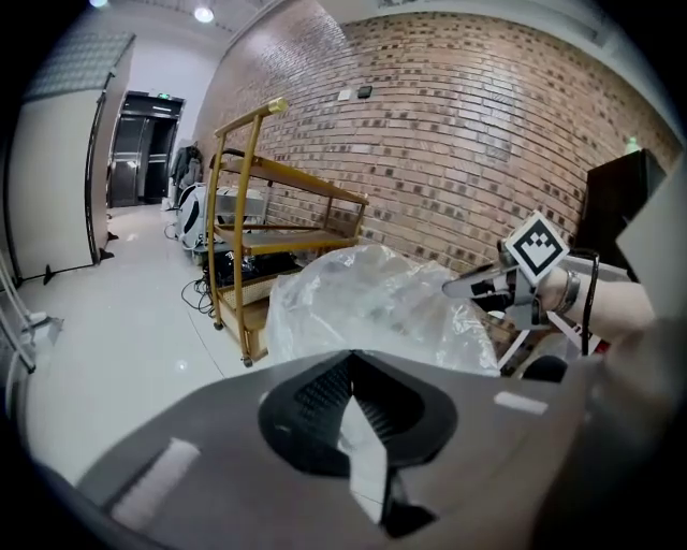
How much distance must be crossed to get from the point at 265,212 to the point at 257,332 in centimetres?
111.4

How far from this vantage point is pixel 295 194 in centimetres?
111.8

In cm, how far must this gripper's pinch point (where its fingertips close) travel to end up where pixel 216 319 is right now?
75.9

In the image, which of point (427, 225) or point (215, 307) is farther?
point (427, 225)

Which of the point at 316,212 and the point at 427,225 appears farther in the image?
the point at 316,212

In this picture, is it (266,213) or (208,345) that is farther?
(266,213)

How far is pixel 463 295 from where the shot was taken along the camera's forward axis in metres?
0.220

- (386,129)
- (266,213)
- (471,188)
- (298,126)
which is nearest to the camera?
(471,188)

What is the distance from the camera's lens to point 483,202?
1.964 ft

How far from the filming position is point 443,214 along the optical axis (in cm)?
70.5

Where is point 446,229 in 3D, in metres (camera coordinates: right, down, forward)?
(0.482, -0.214, 0.715)

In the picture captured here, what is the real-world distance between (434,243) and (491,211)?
0.323 meters

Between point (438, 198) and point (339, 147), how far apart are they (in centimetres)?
67.7

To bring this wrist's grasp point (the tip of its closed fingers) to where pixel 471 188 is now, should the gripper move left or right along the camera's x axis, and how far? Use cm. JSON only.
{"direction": "right", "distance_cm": 57.9}

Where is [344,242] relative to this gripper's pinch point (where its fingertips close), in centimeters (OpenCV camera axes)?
(-2.6, -19.8, 64.7)

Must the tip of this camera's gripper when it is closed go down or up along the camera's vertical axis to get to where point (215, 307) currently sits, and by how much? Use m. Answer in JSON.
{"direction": "down", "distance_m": 0.091}

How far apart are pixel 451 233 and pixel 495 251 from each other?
0.776ft

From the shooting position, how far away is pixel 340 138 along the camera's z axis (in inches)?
33.81

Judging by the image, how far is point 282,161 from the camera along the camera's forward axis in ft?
3.674

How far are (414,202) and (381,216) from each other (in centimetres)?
19.2

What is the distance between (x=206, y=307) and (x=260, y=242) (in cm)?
59.3

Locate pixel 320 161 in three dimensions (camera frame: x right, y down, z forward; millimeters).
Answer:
(-185, -751, 965)

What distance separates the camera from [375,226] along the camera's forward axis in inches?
34.99

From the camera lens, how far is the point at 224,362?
47.8cm

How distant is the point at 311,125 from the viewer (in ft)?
3.049

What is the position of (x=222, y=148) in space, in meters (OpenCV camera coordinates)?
(-0.389, -0.386, 0.356)

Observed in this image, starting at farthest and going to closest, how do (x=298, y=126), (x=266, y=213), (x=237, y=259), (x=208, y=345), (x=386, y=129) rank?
(x=266, y=213) → (x=298, y=126) → (x=386, y=129) → (x=208, y=345) → (x=237, y=259)
